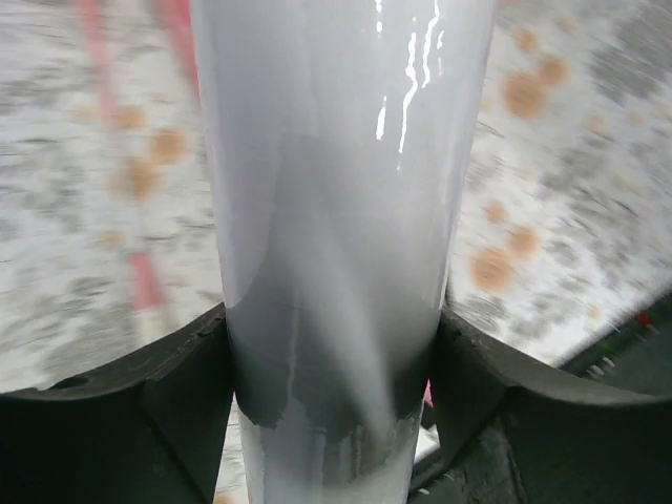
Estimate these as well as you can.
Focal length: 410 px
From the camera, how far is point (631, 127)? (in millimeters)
~405 mm
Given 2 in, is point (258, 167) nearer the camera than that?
no
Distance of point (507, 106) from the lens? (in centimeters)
~39.0 cm
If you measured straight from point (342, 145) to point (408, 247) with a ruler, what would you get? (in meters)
~0.027 m
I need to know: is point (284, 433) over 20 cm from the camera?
no
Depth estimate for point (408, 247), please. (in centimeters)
~8.9 cm
